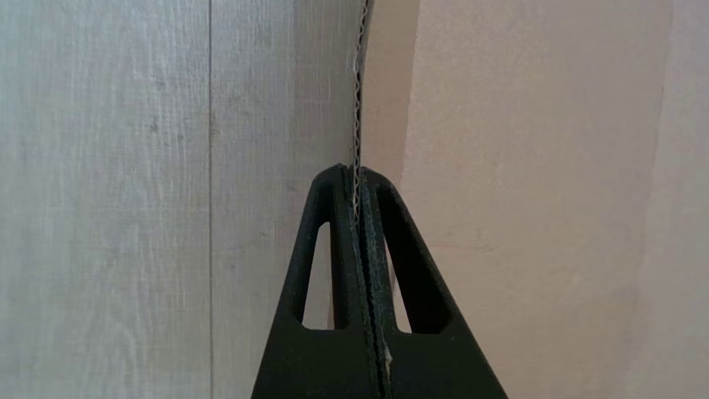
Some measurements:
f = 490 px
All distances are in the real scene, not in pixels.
the spot at pixel (158,334)–the spot at pixel (45,290) distance ... 8.5 cm
the spot at pixel (265,11) camera depth ... 34.7 cm
the spot at pixel (327,67) depth from viewpoint ... 36.0 cm
depth reading for the spot at pixel (71,159) ... 32.4 cm
measured depth of the spot at pixel (555,123) ... 33.1 cm
depth at the spot at pixel (158,334) ... 34.9 cm
the spot at pixel (71,159) distance from the spot at pixel (327,67) ... 19.4 cm
the spot at pixel (676,186) range from camera ... 33.2 cm
